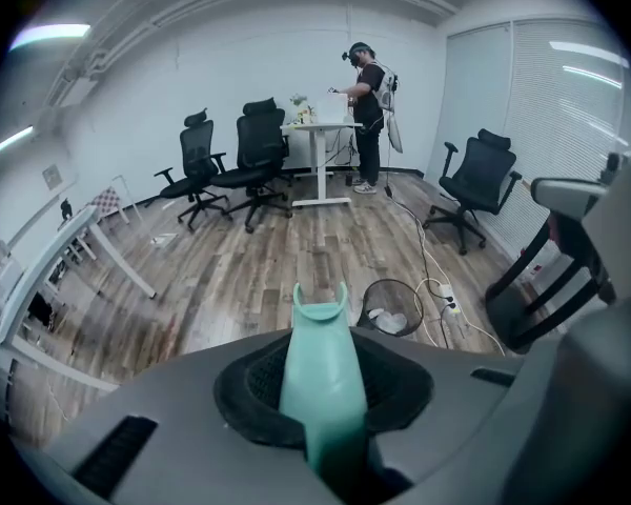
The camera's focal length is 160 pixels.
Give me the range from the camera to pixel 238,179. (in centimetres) 107.6
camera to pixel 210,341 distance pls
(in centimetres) 69.4
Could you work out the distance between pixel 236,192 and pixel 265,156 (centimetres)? 92.9
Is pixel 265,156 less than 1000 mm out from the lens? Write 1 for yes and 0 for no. 0
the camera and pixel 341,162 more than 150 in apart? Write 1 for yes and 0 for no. 0
